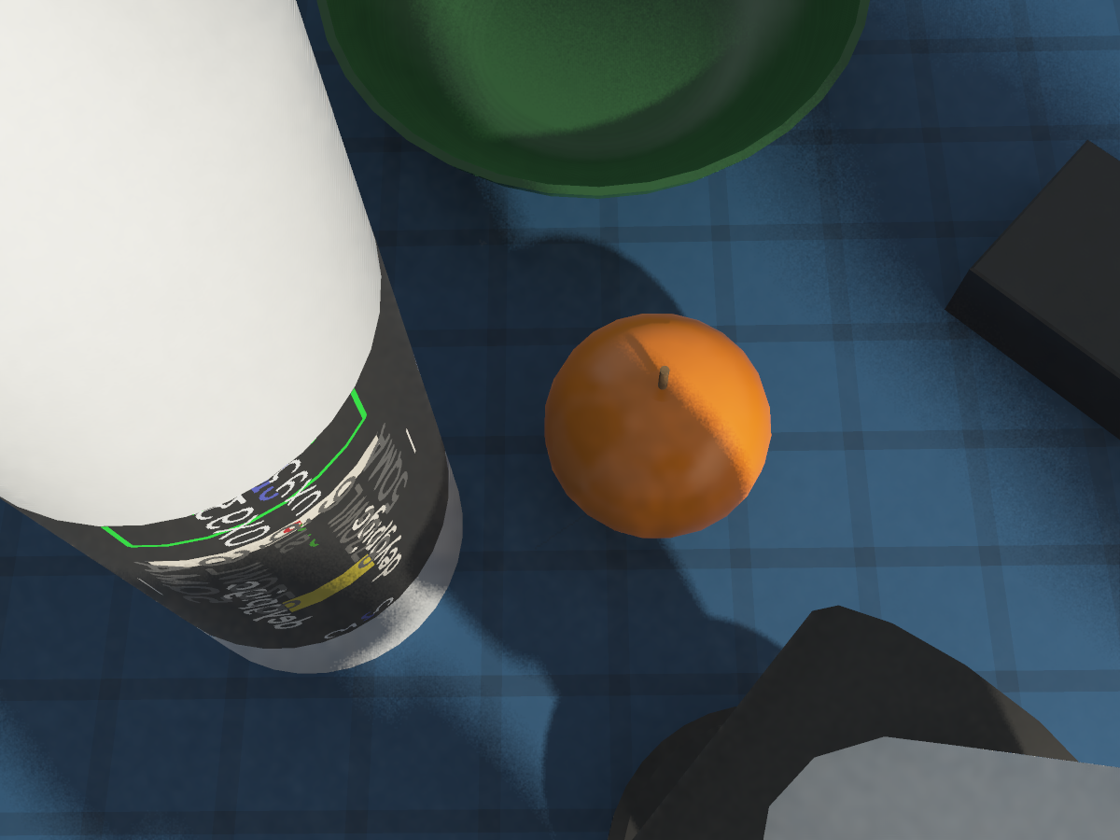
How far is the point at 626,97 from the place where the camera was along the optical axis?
1.376ft

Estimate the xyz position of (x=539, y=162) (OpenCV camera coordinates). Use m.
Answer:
(-0.007, -0.086, 0.402)

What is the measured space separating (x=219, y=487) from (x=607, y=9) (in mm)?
290

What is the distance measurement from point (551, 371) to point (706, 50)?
0.13 metres

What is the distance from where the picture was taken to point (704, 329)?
0.34 meters

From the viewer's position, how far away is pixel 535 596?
1.182ft

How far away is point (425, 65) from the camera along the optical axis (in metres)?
0.42

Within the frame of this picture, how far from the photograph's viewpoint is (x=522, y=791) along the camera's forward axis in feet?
1.11

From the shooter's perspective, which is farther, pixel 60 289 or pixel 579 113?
pixel 579 113

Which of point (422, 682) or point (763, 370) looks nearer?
point (422, 682)

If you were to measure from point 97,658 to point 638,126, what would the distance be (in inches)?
9.66

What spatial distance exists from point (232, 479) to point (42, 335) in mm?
63

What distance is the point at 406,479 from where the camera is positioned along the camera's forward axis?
0.897 feet

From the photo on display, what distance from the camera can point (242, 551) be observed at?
0.23 metres

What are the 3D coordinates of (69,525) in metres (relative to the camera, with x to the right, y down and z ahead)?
(-0.087, 0.019, 0.212)

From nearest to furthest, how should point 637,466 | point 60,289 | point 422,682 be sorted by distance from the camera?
point 60,289 < point 637,466 < point 422,682

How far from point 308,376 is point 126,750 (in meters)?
0.20

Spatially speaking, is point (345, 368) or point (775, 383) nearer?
point (345, 368)

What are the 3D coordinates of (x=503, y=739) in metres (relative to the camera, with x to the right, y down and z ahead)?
(-0.016, 0.092, 0.345)

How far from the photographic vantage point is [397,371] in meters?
0.24

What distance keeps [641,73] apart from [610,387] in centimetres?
15.3

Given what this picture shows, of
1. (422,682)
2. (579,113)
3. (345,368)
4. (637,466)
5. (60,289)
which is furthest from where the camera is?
(579,113)

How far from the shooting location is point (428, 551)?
32.1cm
